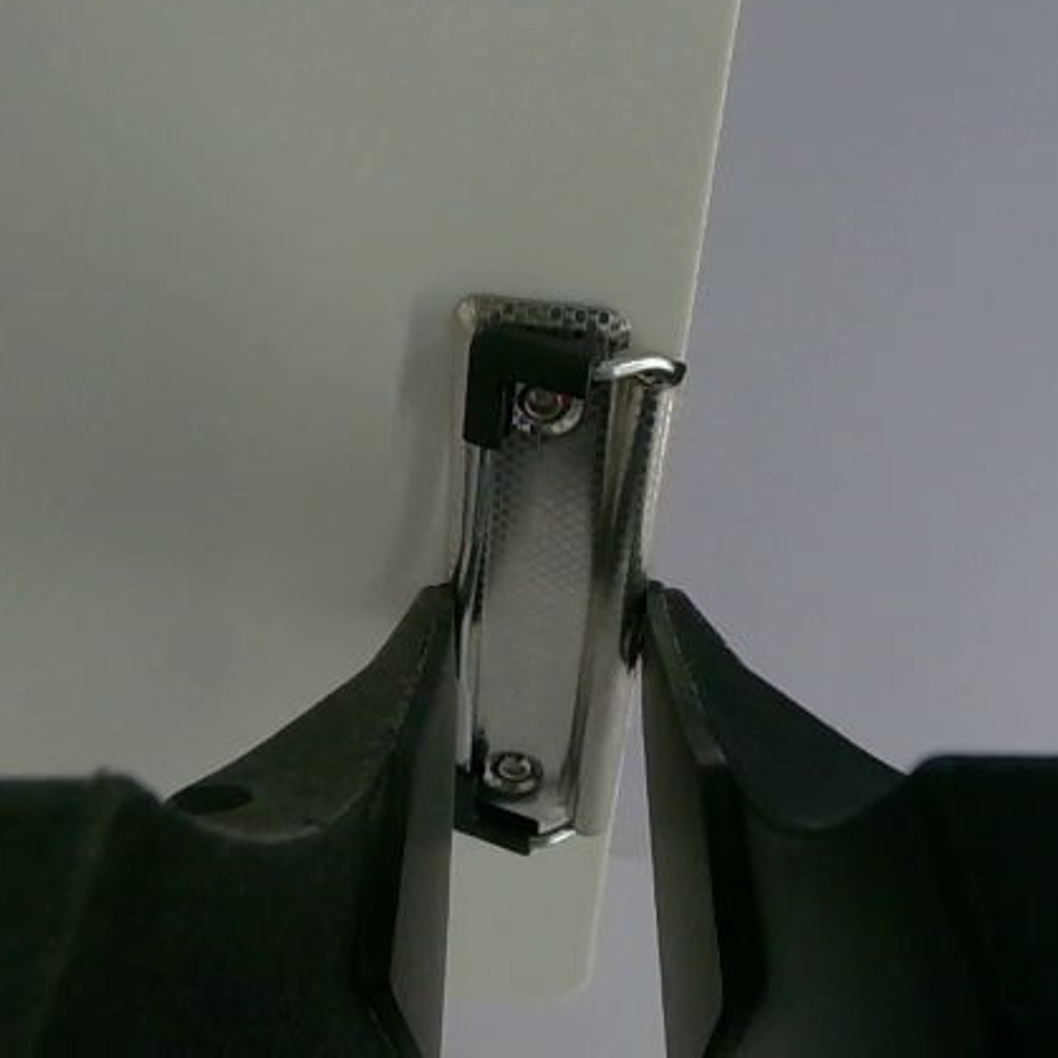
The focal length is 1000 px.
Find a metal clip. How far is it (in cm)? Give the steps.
Pixel: (564, 412)
Edges: (454, 574), (644, 578)
Size in pixels = sqrt((644 - 454)^2 + (578 - 574)^2) = 190 px
Physical size: about 2.8 cm
Distance from the camera = focal length * physical size / size in pixels = 1000 * 2.8 / 190 = 14.7 cm
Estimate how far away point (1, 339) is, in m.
0.145
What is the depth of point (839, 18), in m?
0.246
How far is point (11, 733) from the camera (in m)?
0.173
